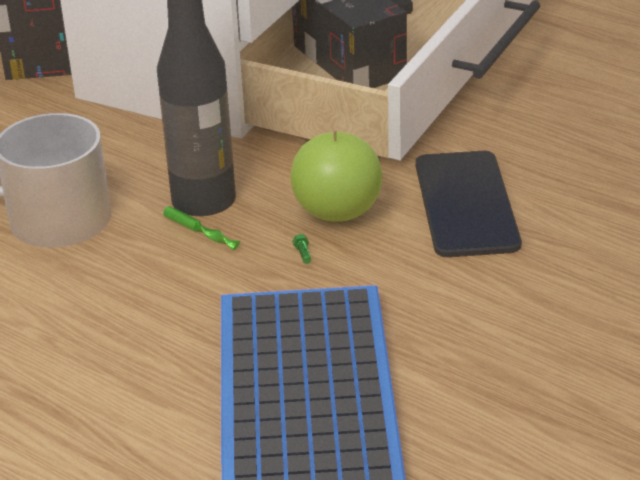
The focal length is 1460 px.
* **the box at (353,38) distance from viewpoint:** 1.4 metres
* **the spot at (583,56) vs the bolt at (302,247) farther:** The spot at (583,56)
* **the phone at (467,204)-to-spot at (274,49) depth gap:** 0.2 metres
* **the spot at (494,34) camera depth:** 1.5 metres
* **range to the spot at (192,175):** 1.3 metres
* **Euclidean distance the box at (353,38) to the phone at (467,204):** 0.2 metres
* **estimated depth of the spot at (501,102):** 1.5 metres
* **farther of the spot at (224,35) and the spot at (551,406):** The spot at (224,35)
